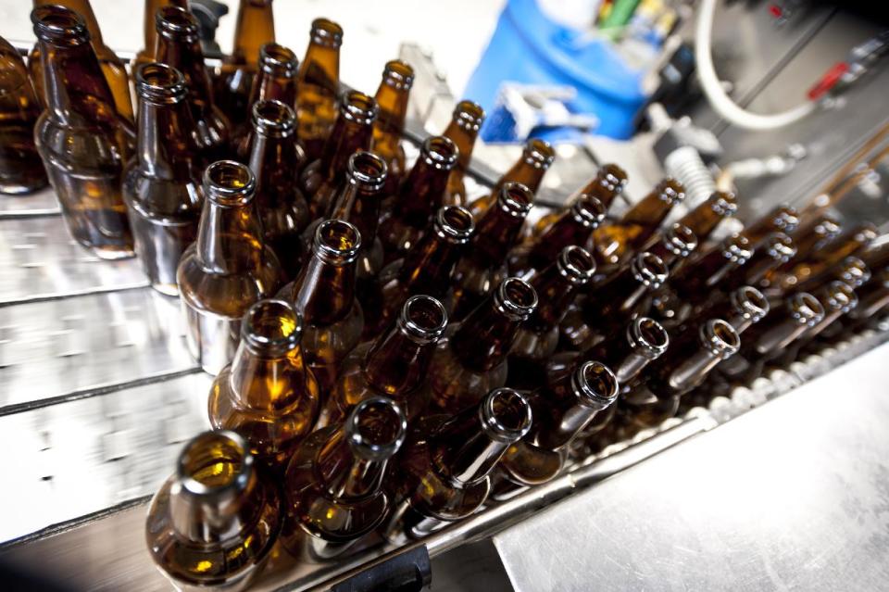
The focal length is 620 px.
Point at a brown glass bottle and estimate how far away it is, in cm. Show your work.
Position in the image: (82, 135)
Endpoints: (53, 6), (106, 258)
Span in the image = √((106 − 53)² + (258 − 6)²) = 258 px
Actual span ≈ 20.5 cm
Depth = focal length × actual span ÷ span in the image = 620 × 20.5 ÷ 258 = 49.3 cm
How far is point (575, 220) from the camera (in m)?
0.581
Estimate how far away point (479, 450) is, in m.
0.397
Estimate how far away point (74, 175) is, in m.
0.499
